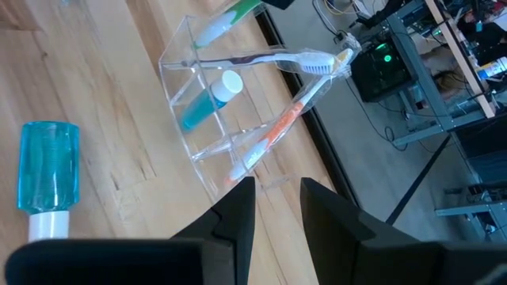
Input: Hey, can you tell whether the gripper is left or right of the teal tube at (207,100) in this picture?
Output: right
Input: Does moving the gripper forward 230 millimetres result in the fingertips passing the teal tube at (207,100)?
Output: Yes.
Input: Estimate from the photo: is the orange toothbrush at (276,126) more than 300 millimetres from the gripper's fingertips in a straight line?
Output: No.
